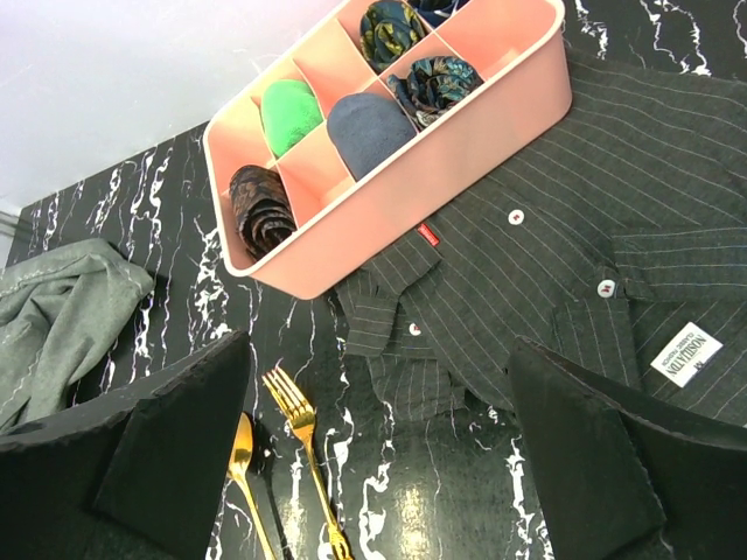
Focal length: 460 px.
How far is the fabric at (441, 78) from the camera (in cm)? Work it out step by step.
Real size ~ 5.7 cm
Opposite edges: (401, 105), (466, 62)
Size in the image = sqrt((466 - 401)**2 + (105 - 62)**2) = 78 px
Distance from the camera = focal length * real size / size in the image = 460 * 5.7 / 78 = 33.6 cm
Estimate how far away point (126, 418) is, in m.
0.081
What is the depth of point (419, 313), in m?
0.363
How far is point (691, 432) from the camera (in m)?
0.071
